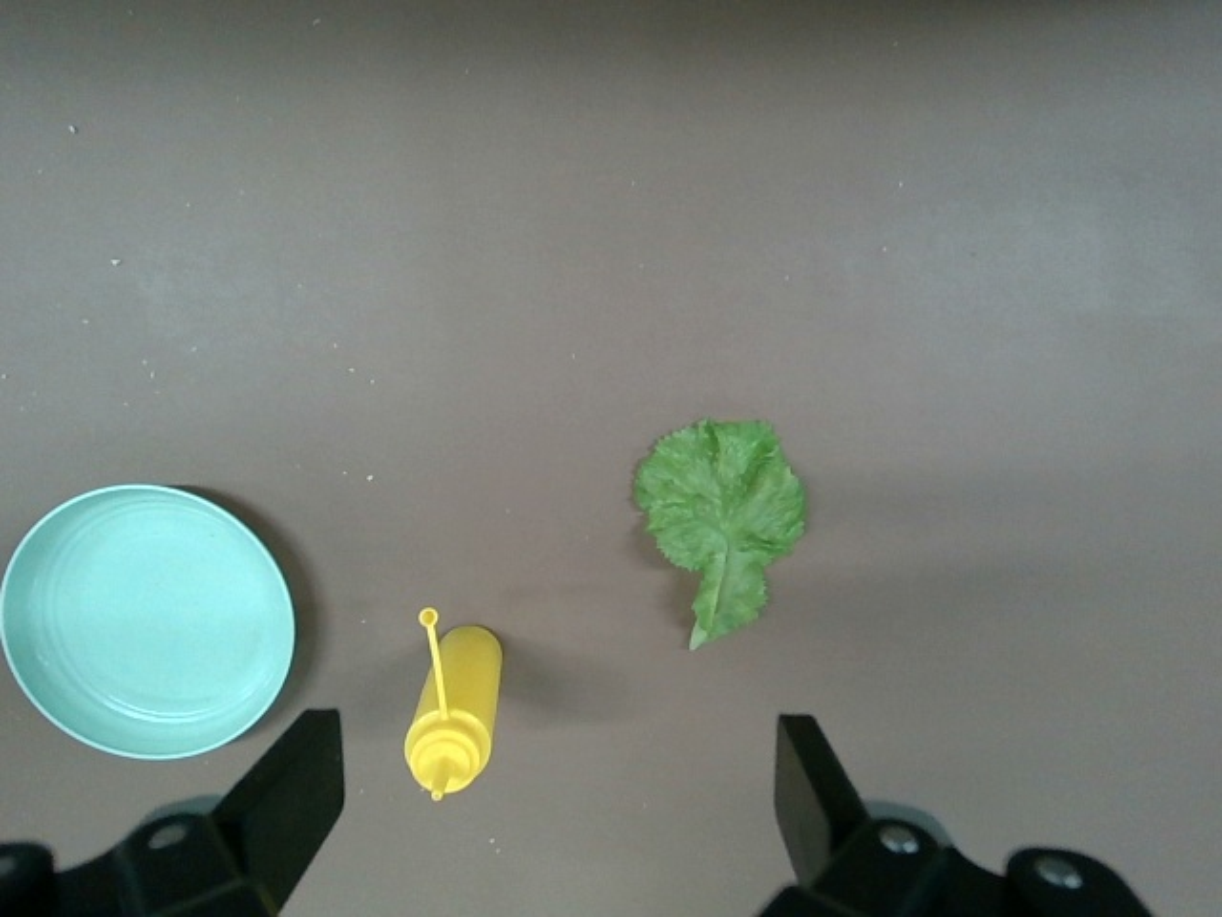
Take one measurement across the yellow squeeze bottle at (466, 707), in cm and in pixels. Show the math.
Physical size ≈ 4.4 cm
Edge pixels: (419, 702), (495, 710)
Size in the image = √((495 - 419)² + (710 - 702)²) = 76 px
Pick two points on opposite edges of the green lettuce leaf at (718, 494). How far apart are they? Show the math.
Physical size ≈ 14.4 cm
Edge pixels: (693, 425), (761, 608)
Size in the image = √((761 - 693)² + (608 - 425)²) = 195 px
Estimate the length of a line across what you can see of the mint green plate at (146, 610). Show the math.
Physical size ≈ 19.7 cm
Edge pixels: (147, 486), (147, 757)
Size in the image = 757 - 486 = 271 px
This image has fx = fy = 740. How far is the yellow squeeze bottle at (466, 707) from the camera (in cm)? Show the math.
Distance from the camera = focal length × physical size / size in the image = 740 × 4.4 / 76 = 42.8 cm
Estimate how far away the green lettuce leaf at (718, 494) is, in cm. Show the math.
Distance from the camera = focal length × physical size / size in the image = 740 × 14.4 / 195 = 54.6 cm
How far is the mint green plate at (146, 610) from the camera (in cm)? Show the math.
Distance from the camera = focal length × physical size / size in the image = 740 × 19.7 / 271 = 53.8 cm
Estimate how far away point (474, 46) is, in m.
0.492
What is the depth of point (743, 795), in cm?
57.4
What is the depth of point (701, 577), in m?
0.549
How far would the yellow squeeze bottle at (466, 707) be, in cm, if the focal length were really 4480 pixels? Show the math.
Distance from the camera = focal length × physical size / size in the image = 4480 × 4.4 / 76 = 259.4 cm
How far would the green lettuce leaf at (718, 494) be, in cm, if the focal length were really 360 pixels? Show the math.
Distance from the camera = focal length × physical size / size in the image = 360 × 14.4 / 195 = 26.6 cm
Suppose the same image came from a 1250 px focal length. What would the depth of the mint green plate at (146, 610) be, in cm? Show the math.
Distance from the camera = focal length × physical size / size in the image = 1250 × 19.7 / 271 = 90.9 cm
